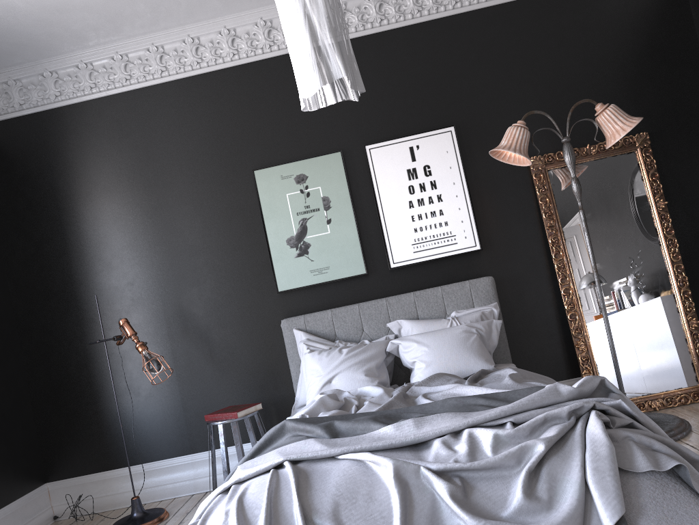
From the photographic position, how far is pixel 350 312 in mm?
4971

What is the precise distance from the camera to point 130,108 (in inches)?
208

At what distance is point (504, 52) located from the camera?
5.10 metres

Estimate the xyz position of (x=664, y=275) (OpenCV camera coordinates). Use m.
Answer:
(2.53, 0.00, 4.86)

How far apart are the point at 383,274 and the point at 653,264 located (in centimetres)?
218

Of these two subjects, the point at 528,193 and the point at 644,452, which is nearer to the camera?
the point at 644,452

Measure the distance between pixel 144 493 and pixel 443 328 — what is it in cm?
290

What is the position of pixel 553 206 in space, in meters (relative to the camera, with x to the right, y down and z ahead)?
(1.68, -0.56, 4.96)

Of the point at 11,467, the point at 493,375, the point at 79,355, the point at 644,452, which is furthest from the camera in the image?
the point at 79,355

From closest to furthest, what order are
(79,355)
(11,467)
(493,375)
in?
(493,375)
(11,467)
(79,355)

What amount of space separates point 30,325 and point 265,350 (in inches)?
82.4

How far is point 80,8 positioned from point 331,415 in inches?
142

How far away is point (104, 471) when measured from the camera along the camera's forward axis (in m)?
5.23

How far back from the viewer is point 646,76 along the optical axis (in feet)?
16.5

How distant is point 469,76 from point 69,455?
4727 mm

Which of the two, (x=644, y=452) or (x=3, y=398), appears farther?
(x=3, y=398)

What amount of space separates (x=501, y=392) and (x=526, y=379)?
0.59 m

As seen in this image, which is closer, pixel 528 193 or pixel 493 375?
pixel 493 375

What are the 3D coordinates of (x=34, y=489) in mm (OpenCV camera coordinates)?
(-2646, 1805, 5083)

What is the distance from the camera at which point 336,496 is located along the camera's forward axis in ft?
8.05

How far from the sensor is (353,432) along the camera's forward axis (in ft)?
9.67

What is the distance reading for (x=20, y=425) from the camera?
5084 millimetres

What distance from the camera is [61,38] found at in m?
4.94
